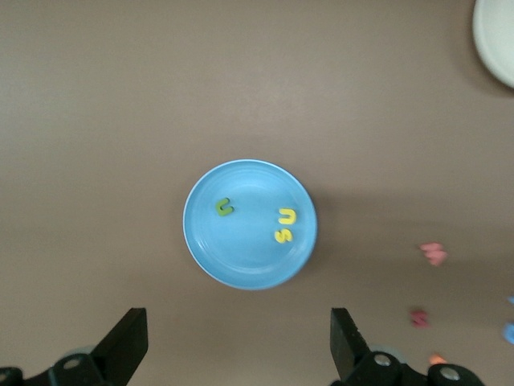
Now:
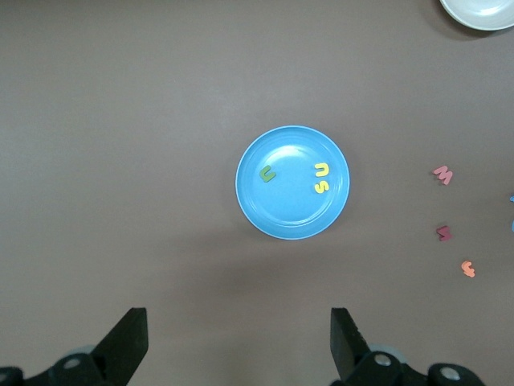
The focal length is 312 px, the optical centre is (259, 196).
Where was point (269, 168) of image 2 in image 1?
[227, 201]
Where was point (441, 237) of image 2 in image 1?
[413, 323]
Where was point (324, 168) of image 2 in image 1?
[291, 215]
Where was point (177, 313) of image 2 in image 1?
[103, 331]
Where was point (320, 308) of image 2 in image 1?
[257, 365]
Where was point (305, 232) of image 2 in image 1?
[253, 282]
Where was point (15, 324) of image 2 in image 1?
out of view
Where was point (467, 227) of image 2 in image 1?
[448, 319]
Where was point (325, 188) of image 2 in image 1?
[287, 238]
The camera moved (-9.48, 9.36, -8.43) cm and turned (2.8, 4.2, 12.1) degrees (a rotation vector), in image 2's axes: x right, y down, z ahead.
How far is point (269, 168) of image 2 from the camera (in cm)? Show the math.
In image 1: (227, 201)
Lens distortion: small
With the camera's turn undone = (227, 201) rotated by (-2.8, -4.2, -12.1) degrees = (207, 225)
Shift in x = 207 − 269 = -62 px
Pixels from centre = 207 − 259 = -52 px
Depth = (focal length × move right − pixels from centre × move ahead) ÷ shift = (312 × (-9.48) − (-52) × (-8.43)) ÷ (-62) = (-2957.76 − 438.36) ÷ (-62) = -3396.12 ÷ (-62) = 54.8 cm
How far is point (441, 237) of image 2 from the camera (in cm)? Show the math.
In image 1: (413, 323)
Lens distortion: small
With the camera's turn undone = (413, 323) rotated by (-2.8, -4.2, -12.1) degrees = (412, 304)
Shift in y = 304 − 237 = 67 px
Pixels from centre = 304 − 196 = 108 px
Depth = (focal length × move down − pixels from centre × move ahead) ÷ shift = (312 × 9.36 − 108 × (-8.43)) ÷ 67 = (2920.32 − (-910.44)) ÷ 67 = 3830.76 ÷ 67 = 57.2 cm
